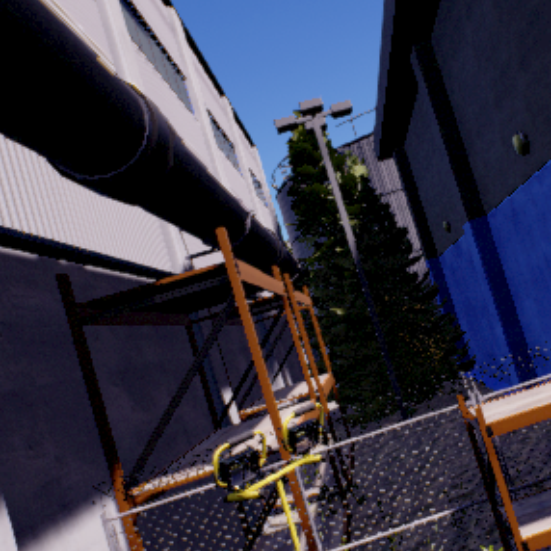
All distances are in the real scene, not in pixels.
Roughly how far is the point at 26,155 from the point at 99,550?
14.5 ft

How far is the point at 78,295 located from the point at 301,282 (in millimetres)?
16770

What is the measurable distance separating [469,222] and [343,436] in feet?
27.5

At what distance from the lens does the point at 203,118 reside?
823 inches

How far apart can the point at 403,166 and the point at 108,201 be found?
59.2ft

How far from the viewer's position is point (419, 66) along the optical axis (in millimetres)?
16152

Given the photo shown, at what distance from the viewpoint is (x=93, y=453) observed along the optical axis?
7.10 m

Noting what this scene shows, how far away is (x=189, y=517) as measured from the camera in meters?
9.19

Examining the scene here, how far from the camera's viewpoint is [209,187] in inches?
373

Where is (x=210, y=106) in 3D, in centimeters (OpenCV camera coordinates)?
(-221, -656, 2497)

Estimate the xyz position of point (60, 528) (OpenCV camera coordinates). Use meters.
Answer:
(-1.83, 2.27, 6.07)

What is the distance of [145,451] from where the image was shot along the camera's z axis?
7236 mm

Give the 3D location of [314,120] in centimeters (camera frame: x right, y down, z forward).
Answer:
(139, -485, 1938)

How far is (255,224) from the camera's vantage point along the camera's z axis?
1343cm

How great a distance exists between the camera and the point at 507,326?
1519 centimetres

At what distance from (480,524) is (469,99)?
9.70m

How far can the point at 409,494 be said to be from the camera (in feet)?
36.9

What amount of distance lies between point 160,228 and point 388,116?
11.9 m
